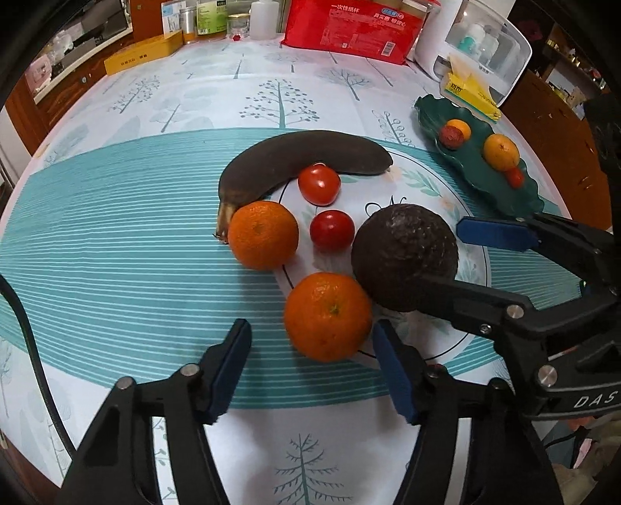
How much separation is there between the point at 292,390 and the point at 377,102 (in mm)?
335

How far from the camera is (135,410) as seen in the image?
2.03 inches

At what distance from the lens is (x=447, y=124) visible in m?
0.236

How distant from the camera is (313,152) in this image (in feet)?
0.515

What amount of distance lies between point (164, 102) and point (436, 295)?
0.339m

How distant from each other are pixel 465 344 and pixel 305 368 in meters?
0.122

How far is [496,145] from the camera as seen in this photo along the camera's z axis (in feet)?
0.682

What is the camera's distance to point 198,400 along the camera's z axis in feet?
0.205

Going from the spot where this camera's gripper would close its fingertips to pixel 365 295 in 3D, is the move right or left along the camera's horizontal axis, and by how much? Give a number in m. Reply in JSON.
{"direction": "right", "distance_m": 0.028}

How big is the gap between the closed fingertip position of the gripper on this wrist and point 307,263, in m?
0.041

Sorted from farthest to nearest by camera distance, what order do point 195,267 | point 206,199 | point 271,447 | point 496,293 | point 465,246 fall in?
point 465,246, point 206,199, point 195,267, point 271,447, point 496,293

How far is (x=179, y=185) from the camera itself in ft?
0.527

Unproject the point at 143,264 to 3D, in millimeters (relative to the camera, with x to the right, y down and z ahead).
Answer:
(-111, 1, 133)

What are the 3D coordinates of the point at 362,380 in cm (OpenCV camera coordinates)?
(3.2, 6.9, 12.7)

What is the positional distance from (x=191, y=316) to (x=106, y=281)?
7.5 centimetres

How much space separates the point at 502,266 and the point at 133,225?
32.8cm

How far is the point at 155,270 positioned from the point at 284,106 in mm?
210

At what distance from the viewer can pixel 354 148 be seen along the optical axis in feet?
0.543

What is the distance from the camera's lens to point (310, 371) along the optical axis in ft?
0.411

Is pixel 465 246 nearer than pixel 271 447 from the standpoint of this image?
No

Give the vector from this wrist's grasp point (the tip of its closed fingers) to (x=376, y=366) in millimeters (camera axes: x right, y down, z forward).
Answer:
(41, 28, 1)

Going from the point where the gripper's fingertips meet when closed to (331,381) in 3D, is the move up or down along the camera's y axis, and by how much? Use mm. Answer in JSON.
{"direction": "down", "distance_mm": 33}

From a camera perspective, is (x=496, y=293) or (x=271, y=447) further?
(x=271, y=447)

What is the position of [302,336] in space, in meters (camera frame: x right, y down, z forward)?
(-0.003, 0.033, 0.105)

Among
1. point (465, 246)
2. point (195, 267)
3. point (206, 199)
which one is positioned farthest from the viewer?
point (465, 246)

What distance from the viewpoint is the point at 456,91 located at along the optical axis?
31.3cm

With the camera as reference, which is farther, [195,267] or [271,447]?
[195,267]
